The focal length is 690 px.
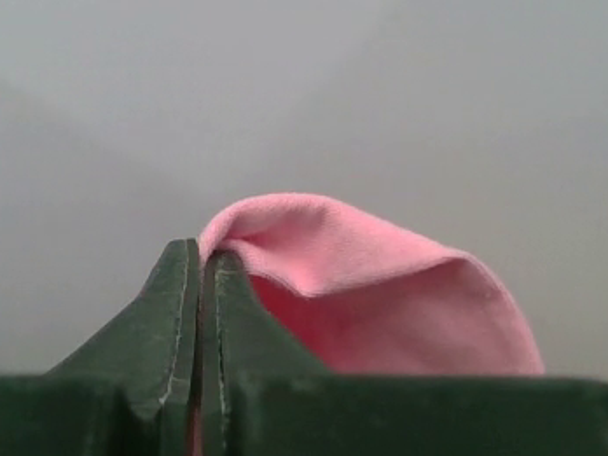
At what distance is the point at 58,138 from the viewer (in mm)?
833

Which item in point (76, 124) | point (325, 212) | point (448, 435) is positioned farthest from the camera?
point (76, 124)

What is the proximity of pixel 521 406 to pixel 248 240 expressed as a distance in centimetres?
12.2

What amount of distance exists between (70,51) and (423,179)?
435 mm

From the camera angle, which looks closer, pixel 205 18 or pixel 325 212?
pixel 325 212

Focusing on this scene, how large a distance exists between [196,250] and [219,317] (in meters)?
0.036

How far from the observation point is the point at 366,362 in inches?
7.44

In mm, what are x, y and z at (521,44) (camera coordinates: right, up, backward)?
(215, 184, -700)

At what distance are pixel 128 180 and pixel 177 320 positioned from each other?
0.781 m

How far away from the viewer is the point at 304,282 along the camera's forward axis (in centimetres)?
15.9

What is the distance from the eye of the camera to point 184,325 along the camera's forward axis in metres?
0.095

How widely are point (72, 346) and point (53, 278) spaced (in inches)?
4.72

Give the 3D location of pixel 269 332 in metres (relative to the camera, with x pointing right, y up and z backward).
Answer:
(-0.005, -0.014, -0.094)

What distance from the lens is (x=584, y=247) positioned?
0.796 m

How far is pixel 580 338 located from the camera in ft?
2.801

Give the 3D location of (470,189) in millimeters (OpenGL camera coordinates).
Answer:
(181, 44, -783)

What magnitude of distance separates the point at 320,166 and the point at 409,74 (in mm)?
146

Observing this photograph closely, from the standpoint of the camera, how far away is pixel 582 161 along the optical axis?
0.750 meters

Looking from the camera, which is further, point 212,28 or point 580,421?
point 212,28

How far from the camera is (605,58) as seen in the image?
696mm

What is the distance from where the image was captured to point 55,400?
1.31 inches

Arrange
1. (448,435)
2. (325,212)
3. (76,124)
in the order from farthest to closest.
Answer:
(76,124)
(325,212)
(448,435)

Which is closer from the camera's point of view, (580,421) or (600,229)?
(580,421)
